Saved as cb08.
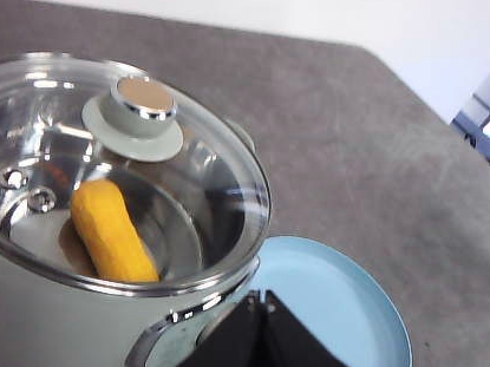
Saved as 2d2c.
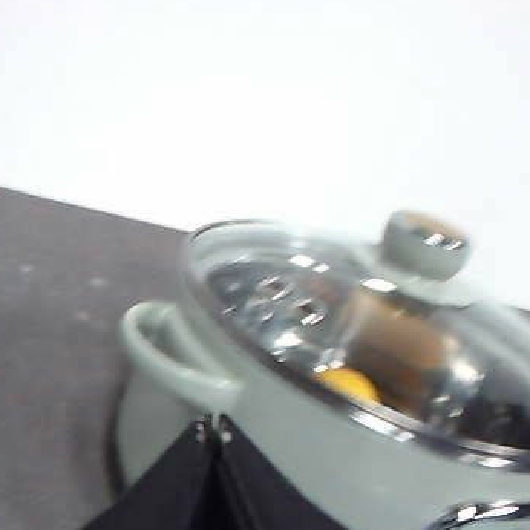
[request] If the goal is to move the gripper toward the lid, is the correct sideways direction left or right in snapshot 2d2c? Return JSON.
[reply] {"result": "right"}
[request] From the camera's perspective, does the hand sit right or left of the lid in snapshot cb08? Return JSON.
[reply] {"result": "right"}
